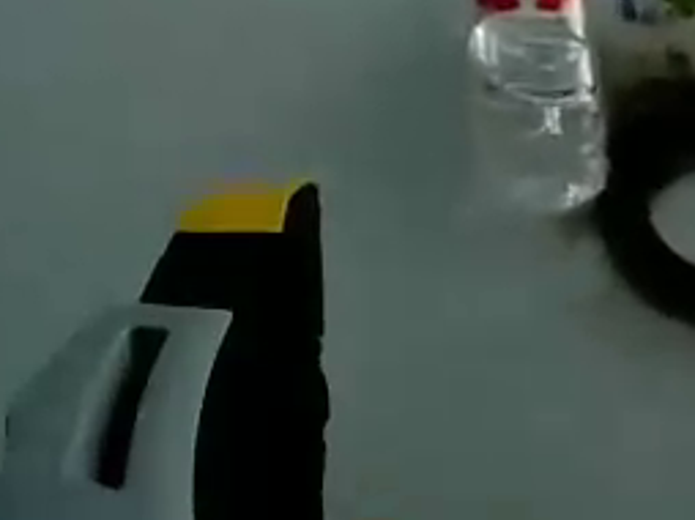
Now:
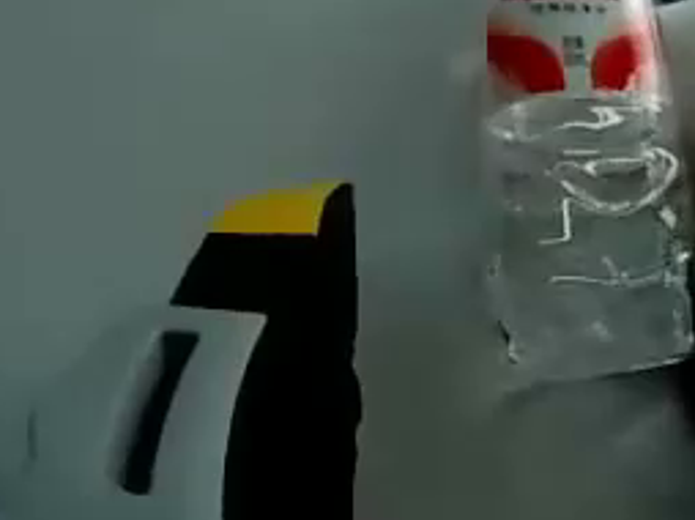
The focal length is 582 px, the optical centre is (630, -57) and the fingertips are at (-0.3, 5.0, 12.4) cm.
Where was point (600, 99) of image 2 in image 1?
[541, 14]
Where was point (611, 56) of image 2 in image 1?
out of view
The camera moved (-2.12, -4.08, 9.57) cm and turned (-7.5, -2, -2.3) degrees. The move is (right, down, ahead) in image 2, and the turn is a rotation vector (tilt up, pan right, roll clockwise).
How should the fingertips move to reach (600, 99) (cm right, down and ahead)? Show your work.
Same point in image 1: (541, 14)
Lens distortion: small
Corrected for the turn = (541, 14) rotated by (7.5, 2, 2.3) degrees = (561, -66)
Parallax in y = -66 - 99 = -165 px
Pixels from centre = -66 - (-57) = -9 px
Depth = (focal length × move down - pixels from centre × move ahead) / parallax = (582 × (-4.08) - (-9) × 9.57) / (-165) = (-2374.56 - (-86.13)) / (-165) = -2288.43 / (-165) = 13.9 cm
Right of the camera = (x - centre x) × depth / focal length = (600 - 630) × 13.9 / 582 = -0.7 cm
Down from the camera = (y - centre y) × depth / focal length = (99 - (-57)) × 13.9 / 582 = 3.7 cm
From the fingertips = (right, down, depth) - fingertips = (-0.7, 3.7, 13.9) - (-0.3, 5.0, 12.4) = (-0.4, -1.3, 1.5) cm
Is that point where the fingertips would close? maybe
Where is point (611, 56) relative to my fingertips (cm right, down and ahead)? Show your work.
Same point in image 1: out of view, so can't triangulate
Depth ≈ 14.7 cm
Right of the camera = (x - centre x) × depth / focal length = (611 - 630) × 14.7 / 582 = -0.5 cm
Down from the camera = (y - centre y) × depth / focal length = (56 - (-57)) × 14.7 / 582 = 2.9 cm
From the fingertips = (right, down, depth) - fingertips = (-0.5, 2.9, 14.7) - (-0.3, 5.0, 12.4) = (-0.2, -2.1, 2.3) cm
Is that point where the fingertips would close? no
